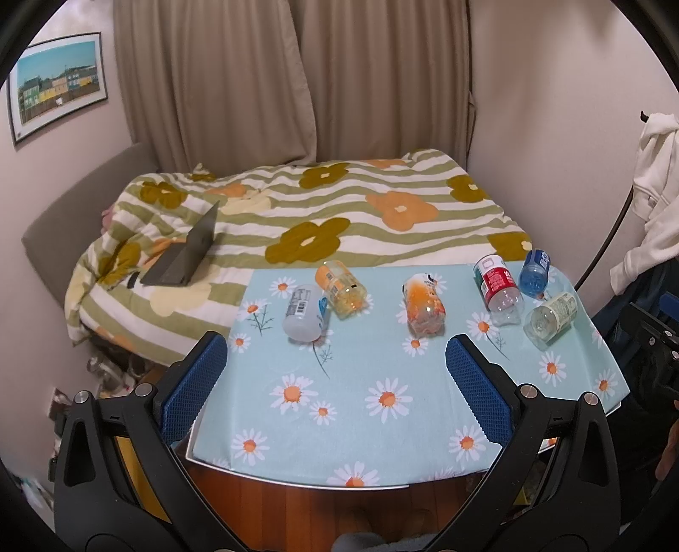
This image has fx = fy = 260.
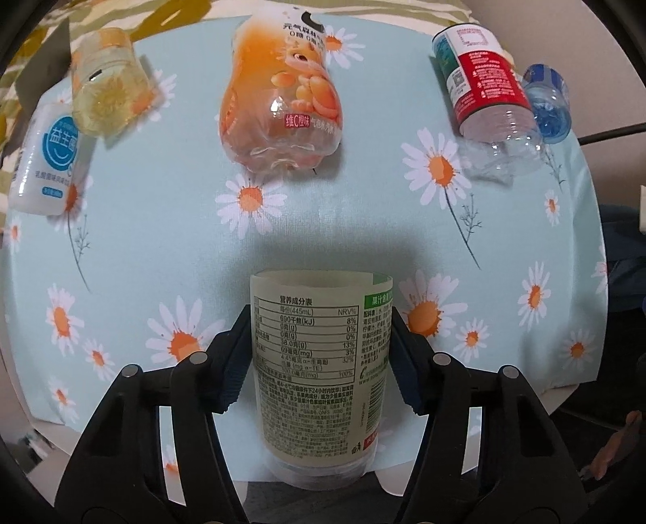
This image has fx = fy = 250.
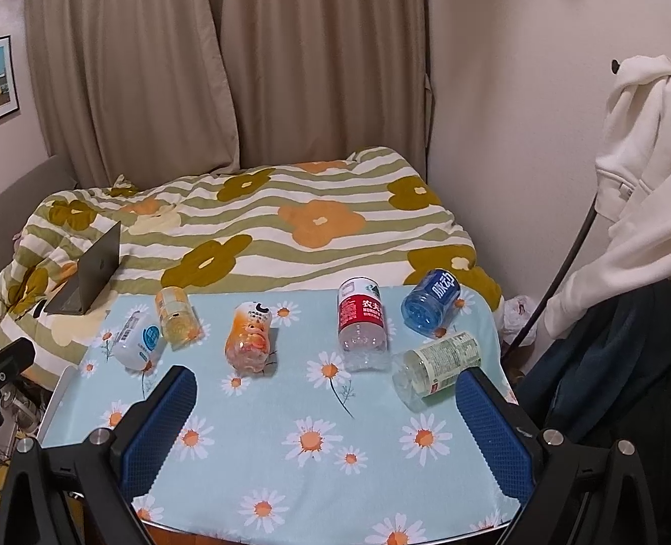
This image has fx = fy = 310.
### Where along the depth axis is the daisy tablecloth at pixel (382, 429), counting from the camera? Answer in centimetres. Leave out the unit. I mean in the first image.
28.4

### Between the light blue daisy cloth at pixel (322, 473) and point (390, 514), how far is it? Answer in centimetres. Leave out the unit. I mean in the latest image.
9.1

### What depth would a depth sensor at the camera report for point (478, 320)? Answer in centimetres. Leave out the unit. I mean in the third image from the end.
39.9

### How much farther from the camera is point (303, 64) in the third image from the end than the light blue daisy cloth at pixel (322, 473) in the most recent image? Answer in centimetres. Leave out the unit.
83.4

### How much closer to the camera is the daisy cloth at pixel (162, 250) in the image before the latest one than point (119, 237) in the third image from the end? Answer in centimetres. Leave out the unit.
69.9

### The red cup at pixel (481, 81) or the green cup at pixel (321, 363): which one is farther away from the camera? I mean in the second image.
red cup

